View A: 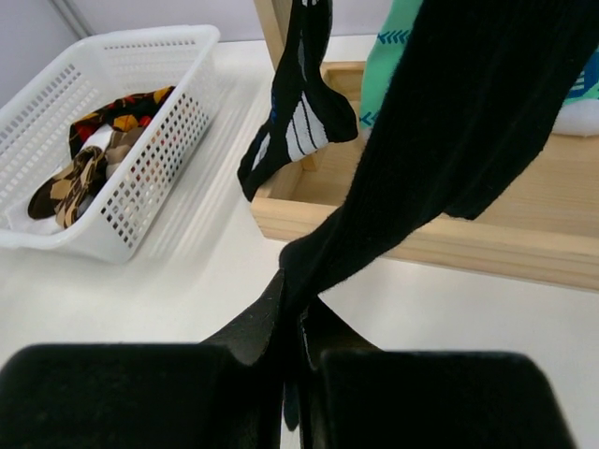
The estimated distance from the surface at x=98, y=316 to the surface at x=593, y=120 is five hundred twenty-eight millimetres.
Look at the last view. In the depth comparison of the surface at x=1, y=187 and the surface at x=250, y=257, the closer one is the surface at x=250, y=257.
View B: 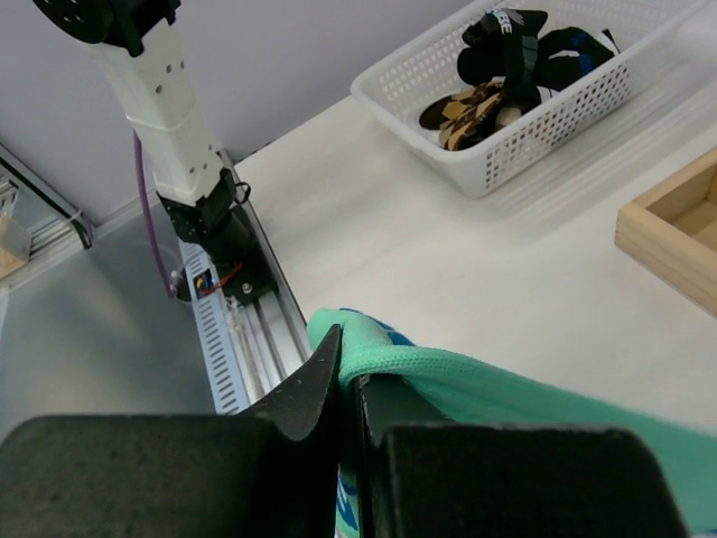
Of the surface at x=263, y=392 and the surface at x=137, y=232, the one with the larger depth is the surface at x=137, y=232.
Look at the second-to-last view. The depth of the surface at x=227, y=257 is three hundred eighty-four millimetres.
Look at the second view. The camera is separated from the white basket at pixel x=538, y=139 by four hundred eighty-five millimetres.
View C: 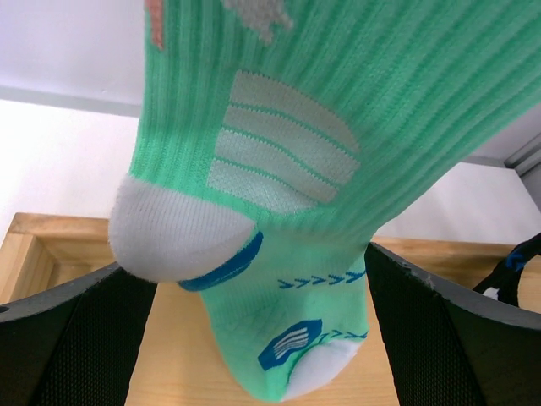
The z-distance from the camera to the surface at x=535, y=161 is four hundred eighty-four millimetres.
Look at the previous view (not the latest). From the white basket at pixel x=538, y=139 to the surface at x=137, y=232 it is six hundred fifty-seven millimetres.
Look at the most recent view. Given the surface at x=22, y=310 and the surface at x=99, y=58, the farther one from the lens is the surface at x=99, y=58.
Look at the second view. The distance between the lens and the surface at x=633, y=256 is four hundred fifteen millimetres.
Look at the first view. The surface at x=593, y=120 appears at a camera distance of three hundred forty-six millimetres.
